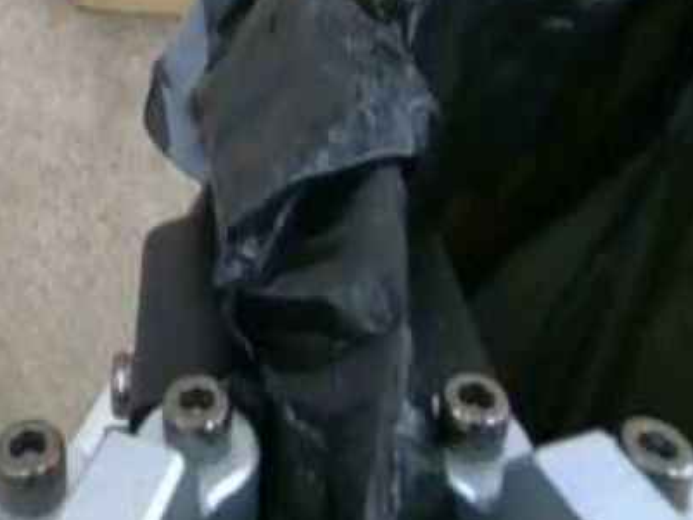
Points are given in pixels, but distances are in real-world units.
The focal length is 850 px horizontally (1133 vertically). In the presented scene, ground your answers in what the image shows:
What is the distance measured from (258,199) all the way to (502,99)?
9.0 cm

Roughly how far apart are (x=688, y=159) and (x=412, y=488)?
5.45 inches

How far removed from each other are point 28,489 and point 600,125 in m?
0.150

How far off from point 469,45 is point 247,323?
74mm

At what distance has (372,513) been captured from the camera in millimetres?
93

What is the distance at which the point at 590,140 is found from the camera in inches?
7.98

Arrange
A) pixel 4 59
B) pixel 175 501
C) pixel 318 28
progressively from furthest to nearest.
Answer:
pixel 4 59
pixel 318 28
pixel 175 501

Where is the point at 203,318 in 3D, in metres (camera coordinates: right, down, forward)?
(-0.019, 0.006, 0.109)

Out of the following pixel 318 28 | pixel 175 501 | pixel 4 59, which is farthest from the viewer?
pixel 4 59

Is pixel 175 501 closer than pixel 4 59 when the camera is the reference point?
Yes

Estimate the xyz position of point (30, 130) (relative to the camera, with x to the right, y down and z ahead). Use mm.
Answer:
(-196, -60, 499)

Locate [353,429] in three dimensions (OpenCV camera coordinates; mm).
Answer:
(0, 14, 96)

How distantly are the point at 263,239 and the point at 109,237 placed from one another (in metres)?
0.418

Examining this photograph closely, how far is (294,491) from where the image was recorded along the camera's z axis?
0.098 meters

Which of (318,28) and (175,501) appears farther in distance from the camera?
(318,28)

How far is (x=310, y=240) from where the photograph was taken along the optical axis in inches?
4.13

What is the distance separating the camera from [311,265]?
0.337 feet

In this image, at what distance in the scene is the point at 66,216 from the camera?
48.9 cm

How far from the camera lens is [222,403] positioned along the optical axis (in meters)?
0.096

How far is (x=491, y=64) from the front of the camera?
0.169 meters

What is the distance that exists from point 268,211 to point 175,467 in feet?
0.090

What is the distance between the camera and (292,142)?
104 mm
